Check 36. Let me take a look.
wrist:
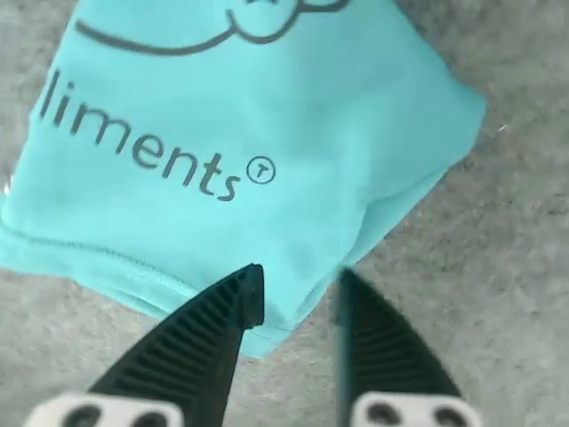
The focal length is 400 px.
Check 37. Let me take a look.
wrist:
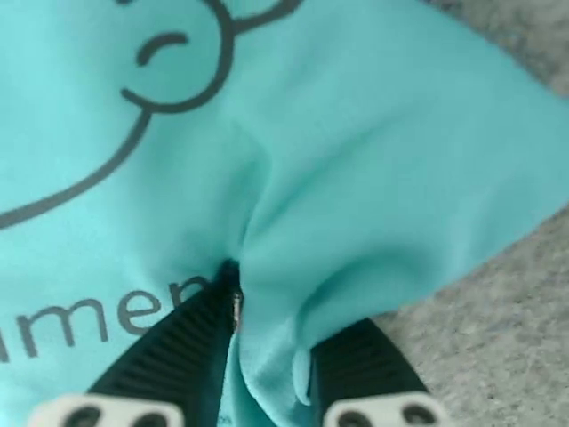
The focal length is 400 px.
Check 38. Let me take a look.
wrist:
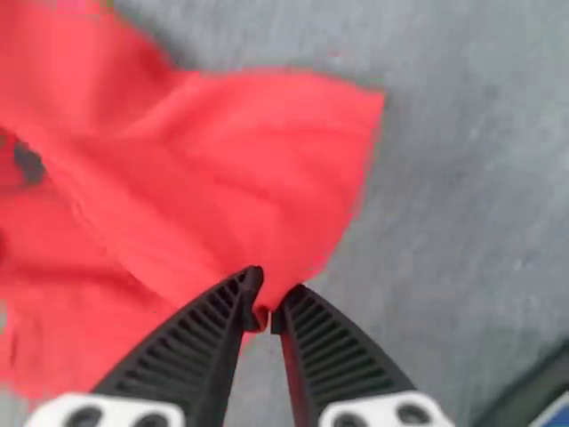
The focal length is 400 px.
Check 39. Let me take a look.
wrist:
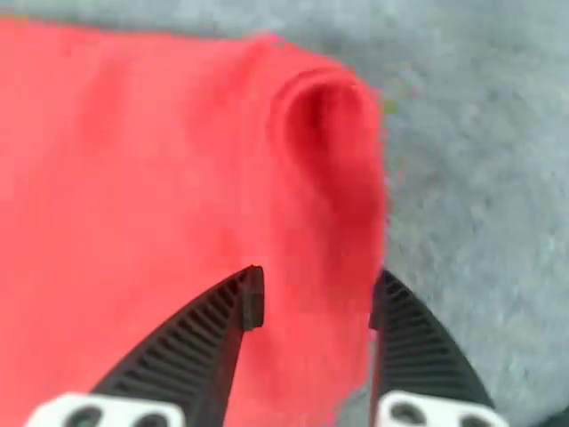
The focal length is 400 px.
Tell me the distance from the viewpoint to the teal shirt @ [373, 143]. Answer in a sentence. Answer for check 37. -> Looking through the camera, the teal shirt @ [373, 143] is about 9.3 centimetres away.
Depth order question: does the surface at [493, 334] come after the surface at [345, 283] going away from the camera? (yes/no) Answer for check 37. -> Yes.
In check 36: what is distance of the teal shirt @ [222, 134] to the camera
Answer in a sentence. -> The distance between the lens and the teal shirt @ [222, 134] is 16.1 centimetres.
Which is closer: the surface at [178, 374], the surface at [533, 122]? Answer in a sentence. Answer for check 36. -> Checking the surface at [178, 374] against the surface at [533, 122], the one with less depth is the surface at [178, 374].
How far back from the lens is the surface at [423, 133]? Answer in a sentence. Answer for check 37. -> The estimated depth of the surface at [423, 133] from the camera is 9.2 centimetres.
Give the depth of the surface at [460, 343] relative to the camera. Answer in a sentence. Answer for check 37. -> The surface at [460, 343] appears at a camera distance of 13.6 centimetres.
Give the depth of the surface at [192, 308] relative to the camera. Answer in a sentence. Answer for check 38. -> The depth of the surface at [192, 308] is 10.8 centimetres.
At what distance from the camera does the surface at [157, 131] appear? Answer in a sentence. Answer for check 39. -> The distance from the camera to the surface at [157, 131] comes out to 14.9 centimetres.
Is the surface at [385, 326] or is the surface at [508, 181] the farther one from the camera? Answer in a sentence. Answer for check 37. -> Of the surface at [385, 326] and the surface at [508, 181], the one with the larger depth is the surface at [385, 326].
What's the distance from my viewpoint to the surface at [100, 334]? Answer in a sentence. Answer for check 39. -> The distance from the camera to the surface at [100, 334] comes out to 15.6 centimetres.
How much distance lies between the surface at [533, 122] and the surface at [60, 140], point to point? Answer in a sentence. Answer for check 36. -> The distance from the surface at [533, 122] to the surface at [60, 140] is 19.7 centimetres.
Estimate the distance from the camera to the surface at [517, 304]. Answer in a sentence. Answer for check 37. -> From the lens, the surface at [517, 304] is about 12.8 centimetres away.
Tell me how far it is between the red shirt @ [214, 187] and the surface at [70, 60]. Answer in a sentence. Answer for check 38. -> The distance from the red shirt @ [214, 187] to the surface at [70, 60] is 10.8 centimetres.
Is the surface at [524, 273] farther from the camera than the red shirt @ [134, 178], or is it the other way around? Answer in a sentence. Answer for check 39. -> Measured from the camera, the farther of the surface at [524, 273] and the red shirt @ [134, 178] is the surface at [524, 273].
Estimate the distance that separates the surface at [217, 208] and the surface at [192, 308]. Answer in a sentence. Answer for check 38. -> The Euclidean distance from the surface at [217, 208] to the surface at [192, 308] measures 12.8 centimetres.
